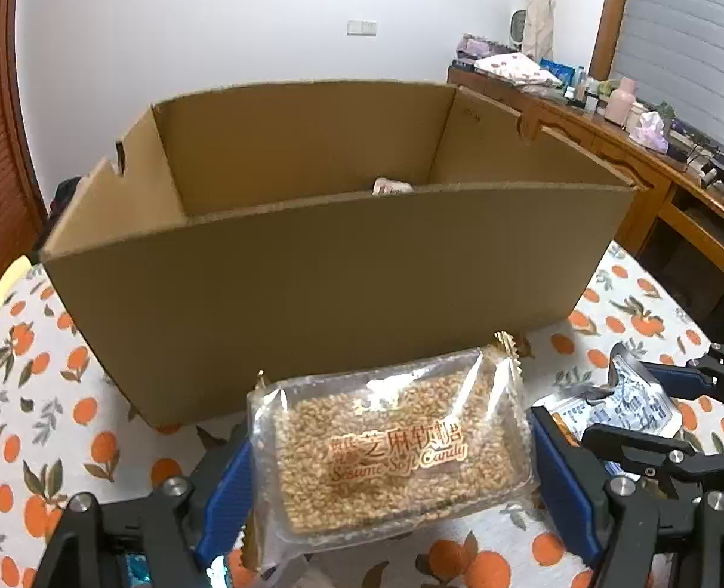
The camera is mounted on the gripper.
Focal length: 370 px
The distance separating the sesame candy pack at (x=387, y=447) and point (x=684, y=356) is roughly 12.4 inches.
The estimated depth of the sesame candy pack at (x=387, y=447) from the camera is 3.8 inches.
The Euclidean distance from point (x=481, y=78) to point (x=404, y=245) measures 80.8 inches.
